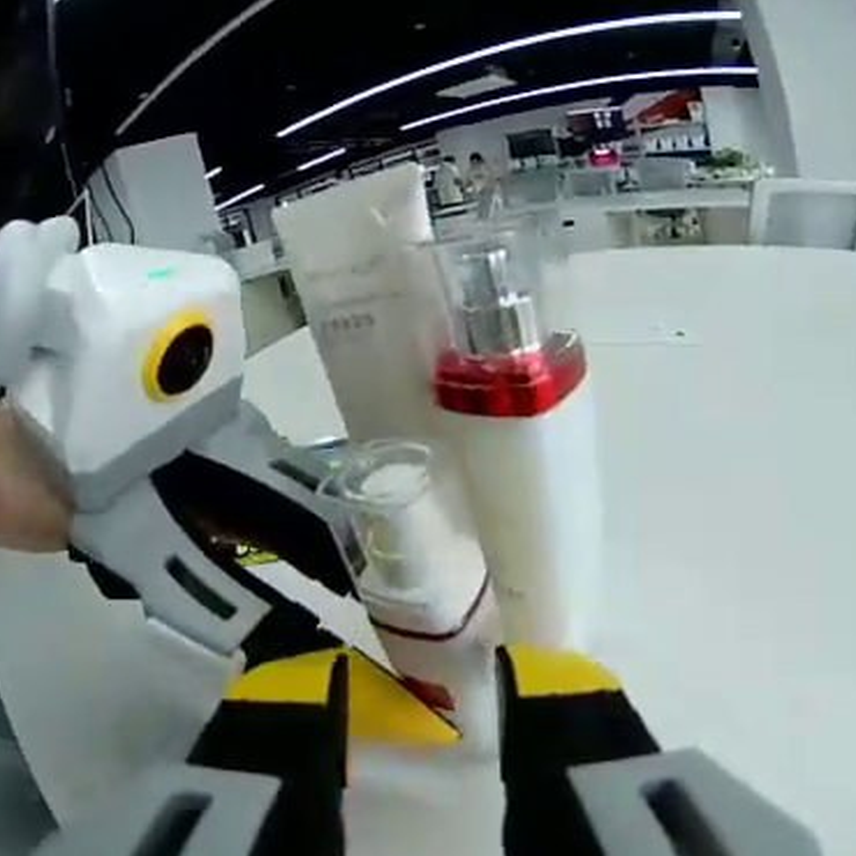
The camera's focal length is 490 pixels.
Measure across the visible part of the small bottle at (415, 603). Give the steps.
Actual span ≈ 3.1 cm
Endpoints: (373, 620), (485, 575)
Span in the image = √((485 - 373)² + (620 - 575)²) = 121 px
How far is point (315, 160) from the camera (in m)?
5.01
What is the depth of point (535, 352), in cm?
12.1
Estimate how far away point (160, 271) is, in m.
0.11
